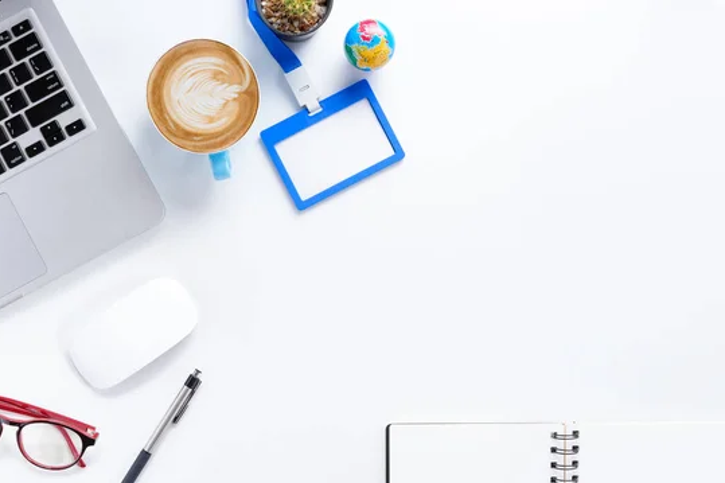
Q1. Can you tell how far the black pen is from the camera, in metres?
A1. 0.966 m

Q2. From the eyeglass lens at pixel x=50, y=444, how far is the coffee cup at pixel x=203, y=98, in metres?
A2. 0.321 m

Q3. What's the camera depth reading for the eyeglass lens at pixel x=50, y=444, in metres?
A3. 0.975 m

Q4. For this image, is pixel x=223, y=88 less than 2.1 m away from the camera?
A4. yep

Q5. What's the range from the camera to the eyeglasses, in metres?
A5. 0.975 m

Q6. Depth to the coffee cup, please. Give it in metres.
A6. 0.915 m

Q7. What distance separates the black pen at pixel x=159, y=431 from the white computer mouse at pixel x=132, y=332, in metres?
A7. 0.087 m

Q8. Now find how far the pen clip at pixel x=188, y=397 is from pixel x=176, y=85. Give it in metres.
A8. 0.260 m

